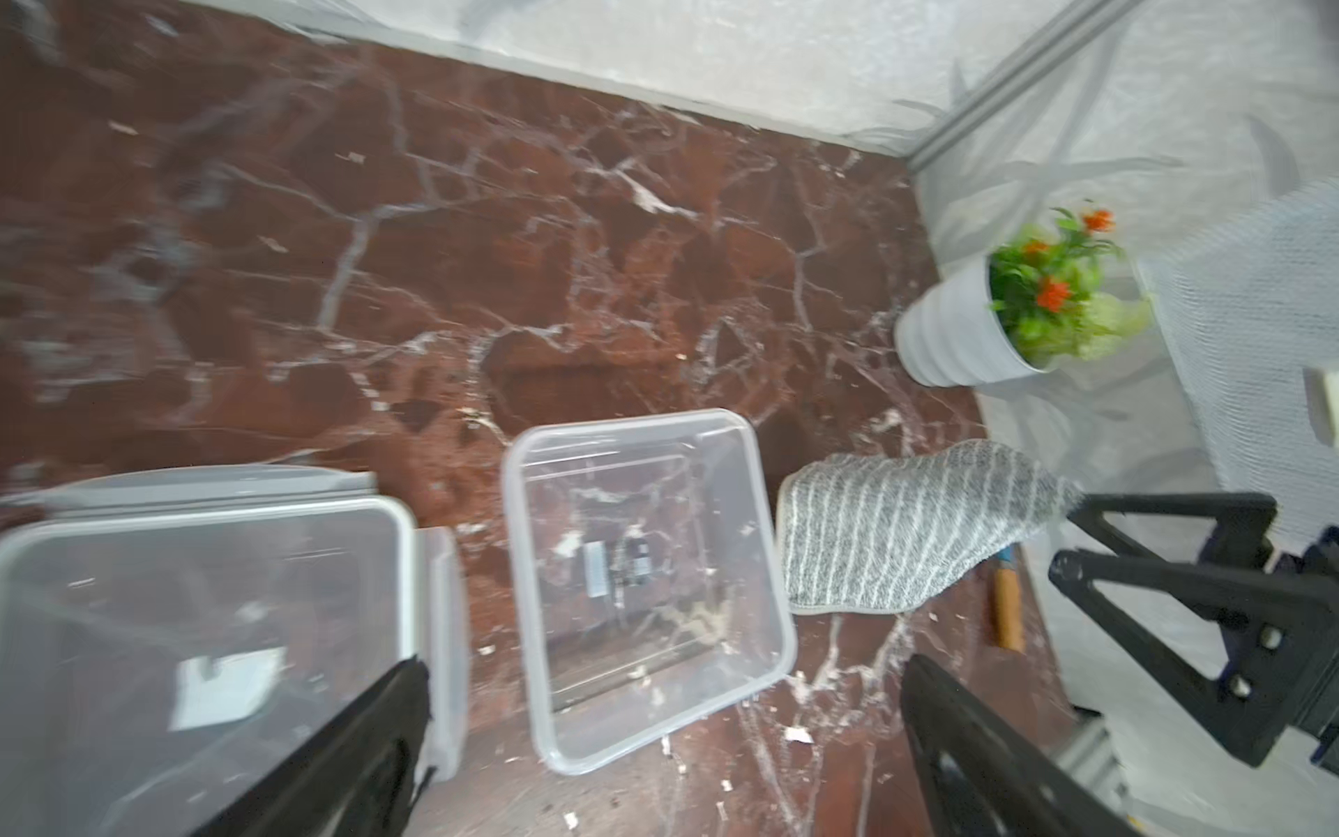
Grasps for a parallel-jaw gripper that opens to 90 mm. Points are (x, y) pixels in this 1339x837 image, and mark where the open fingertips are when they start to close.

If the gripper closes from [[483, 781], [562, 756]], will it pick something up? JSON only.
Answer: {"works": false, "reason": "finger_hits_object"}

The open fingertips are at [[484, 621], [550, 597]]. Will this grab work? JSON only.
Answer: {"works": true}

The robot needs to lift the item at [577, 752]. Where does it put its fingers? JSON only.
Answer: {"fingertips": [[507, 412], [600, 475]]}

